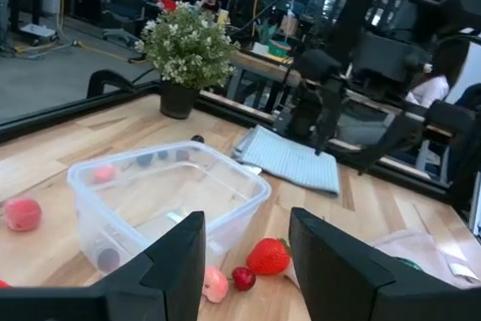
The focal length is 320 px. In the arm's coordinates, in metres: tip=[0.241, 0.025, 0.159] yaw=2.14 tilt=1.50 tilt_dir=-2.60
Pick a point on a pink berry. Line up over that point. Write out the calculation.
Pink berry: pixel (24, 213)
Going straight down, the gripper lands: below the picture
Offset right in the picture ≈ -0.147 m
Offset up in the picture ≈ 0.156 m
Picture right, in the arm's axes = (cos(yaw), sin(yaw)) = (cos(2.14), sin(2.14)) = (-0.539, 0.842)
Picture up, in the arm's axes = (-sin(yaw), cos(yaw)) = (-0.842, -0.539)
Move = offset right × picture right + offset up × picture up = -0.147 × (-0.539, 0.842) + 0.156 × (-0.842, -0.539) = (-0.052, -0.208) m
Target = tip + move = (0.241, 0.025) + (-0.052, -0.208) = (0.189, -0.183) m
Distance to move = √((-0.052)² + (-0.208)²) = 0.214 m
Lined up before the move (within 0.02 m)? 0.214 ≥ 0.02, so no
